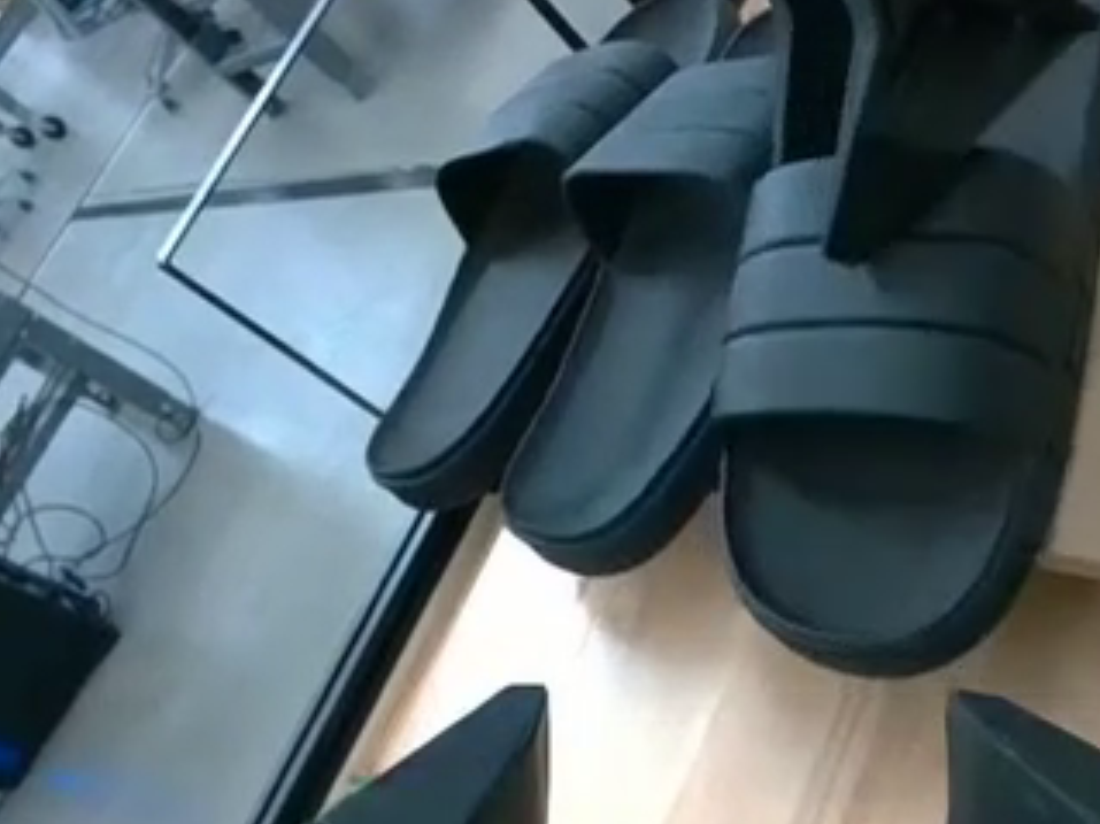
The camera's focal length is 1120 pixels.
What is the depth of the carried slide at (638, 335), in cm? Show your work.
Physical size ≈ 18.8 cm
Opposite edges: (589, 575), (693, 71)
Size in the image = √((693 − 589)² + (575 − 71)²) = 515 px
Depth = focal length × physical size / size in the image = 1120 × 18.8 / 515 = 40.9 cm
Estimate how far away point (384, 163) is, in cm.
310.1
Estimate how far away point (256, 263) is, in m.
3.313
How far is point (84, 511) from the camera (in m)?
2.937
